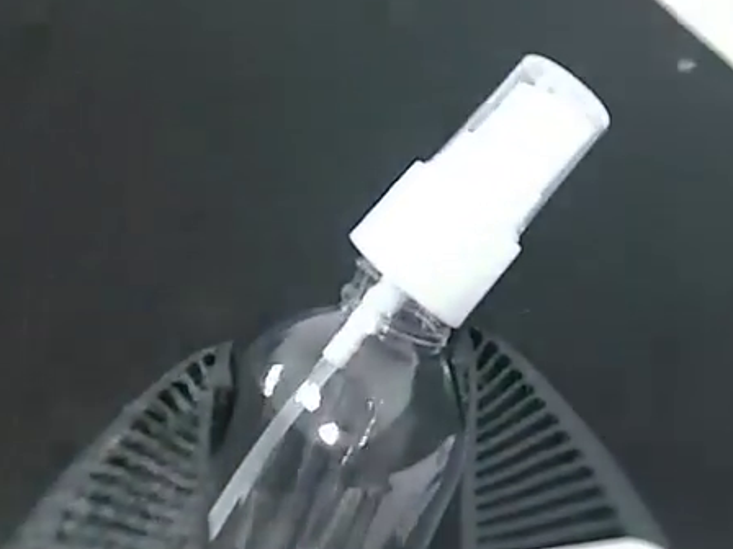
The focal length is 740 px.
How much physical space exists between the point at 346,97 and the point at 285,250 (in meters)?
0.074

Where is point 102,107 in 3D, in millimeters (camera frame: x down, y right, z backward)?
(-57, -90, -253)

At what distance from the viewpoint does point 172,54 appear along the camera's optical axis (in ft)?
0.893

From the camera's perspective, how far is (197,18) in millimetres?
285

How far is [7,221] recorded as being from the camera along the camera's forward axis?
0.730ft

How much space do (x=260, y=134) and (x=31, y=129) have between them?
2.90 inches

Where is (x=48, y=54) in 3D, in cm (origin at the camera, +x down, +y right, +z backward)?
(-7.8, -11.3, -26.1)

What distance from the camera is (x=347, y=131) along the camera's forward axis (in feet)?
0.868

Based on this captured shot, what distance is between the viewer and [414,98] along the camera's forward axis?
27.8 cm

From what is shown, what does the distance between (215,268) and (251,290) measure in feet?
0.043

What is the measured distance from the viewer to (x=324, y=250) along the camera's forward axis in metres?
0.235

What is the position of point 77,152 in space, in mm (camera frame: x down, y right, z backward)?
(-40, -93, -241)

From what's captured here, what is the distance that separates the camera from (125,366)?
0.674ft

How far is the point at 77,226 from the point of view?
8.91 inches

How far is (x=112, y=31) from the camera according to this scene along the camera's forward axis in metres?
0.272

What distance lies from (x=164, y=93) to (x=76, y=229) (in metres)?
0.064

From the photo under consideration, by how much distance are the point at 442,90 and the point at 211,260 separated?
11.5cm

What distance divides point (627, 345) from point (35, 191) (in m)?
0.190
